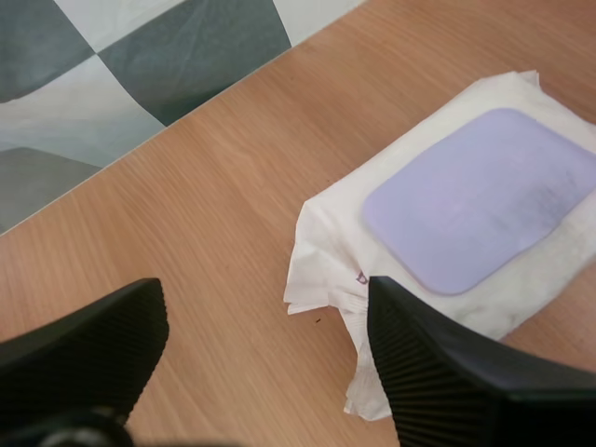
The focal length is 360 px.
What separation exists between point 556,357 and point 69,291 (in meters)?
0.338

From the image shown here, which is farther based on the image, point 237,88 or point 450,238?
point 237,88

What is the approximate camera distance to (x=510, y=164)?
17.9 centimetres

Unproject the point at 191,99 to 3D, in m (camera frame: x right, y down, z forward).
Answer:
(-0.108, -0.118, 0.344)

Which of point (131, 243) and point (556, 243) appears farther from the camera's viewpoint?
point (131, 243)

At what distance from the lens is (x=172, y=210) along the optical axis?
297 mm

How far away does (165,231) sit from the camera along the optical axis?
11.41 inches

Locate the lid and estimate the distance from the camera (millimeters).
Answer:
[480,196], 173 millimeters

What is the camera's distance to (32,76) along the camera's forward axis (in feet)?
0.893

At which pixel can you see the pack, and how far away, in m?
(326, 233), 0.205 m

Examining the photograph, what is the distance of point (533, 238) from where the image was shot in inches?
6.33

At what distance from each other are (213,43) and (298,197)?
16.7cm

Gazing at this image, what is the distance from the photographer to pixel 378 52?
333 mm

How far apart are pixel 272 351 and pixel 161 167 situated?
0.190m

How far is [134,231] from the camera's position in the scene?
0.968 ft

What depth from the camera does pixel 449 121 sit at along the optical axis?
20.9cm

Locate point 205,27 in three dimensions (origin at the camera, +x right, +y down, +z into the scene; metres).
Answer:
(-0.087, -0.170, 0.313)

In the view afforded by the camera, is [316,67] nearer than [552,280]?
No

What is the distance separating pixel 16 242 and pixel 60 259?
54 mm
